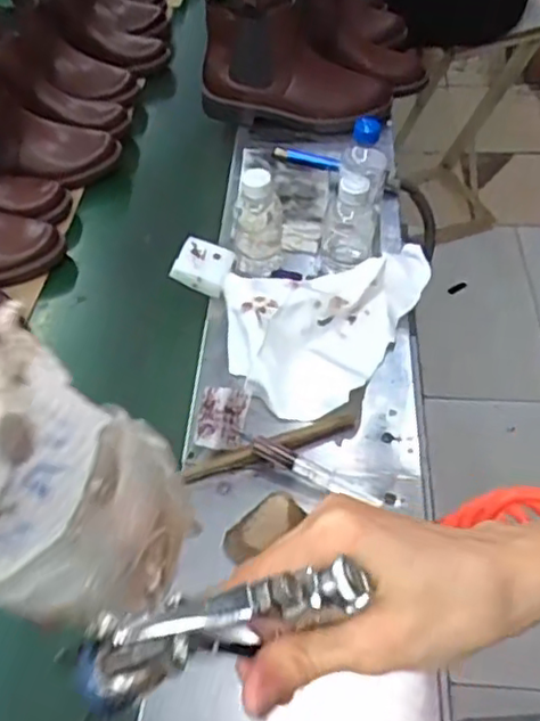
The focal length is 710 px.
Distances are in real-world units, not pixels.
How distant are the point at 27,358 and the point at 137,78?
3.540 ft

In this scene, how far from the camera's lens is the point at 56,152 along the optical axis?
1010mm

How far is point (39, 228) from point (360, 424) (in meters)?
0.489

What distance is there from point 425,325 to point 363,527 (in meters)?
1.673

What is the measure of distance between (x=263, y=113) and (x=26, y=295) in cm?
43.9

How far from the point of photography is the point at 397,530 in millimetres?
290

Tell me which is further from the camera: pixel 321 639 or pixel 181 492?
pixel 181 492

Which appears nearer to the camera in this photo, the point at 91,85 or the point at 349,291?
the point at 349,291

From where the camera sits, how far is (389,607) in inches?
10.81

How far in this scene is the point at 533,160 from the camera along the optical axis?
2352 mm

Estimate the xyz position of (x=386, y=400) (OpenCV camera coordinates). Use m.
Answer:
(0.121, 0.041, 0.746)

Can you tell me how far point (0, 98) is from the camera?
0.948 m

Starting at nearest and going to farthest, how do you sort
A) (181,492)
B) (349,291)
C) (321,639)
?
(321,639) → (181,492) → (349,291)

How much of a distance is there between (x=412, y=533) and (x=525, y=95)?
8.378 ft

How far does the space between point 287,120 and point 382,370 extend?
466 millimetres

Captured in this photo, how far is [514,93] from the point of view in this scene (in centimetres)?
236.3

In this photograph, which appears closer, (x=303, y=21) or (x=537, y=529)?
(x=537, y=529)

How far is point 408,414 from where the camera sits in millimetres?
740

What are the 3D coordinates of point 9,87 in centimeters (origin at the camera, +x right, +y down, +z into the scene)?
(-37.6, -39.5, 99.2)

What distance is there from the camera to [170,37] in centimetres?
141.7

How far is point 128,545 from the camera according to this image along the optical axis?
0.265 metres

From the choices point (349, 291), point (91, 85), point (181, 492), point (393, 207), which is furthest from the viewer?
point (91, 85)

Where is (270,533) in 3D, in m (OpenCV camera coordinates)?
(0.000, 0.151, 0.631)
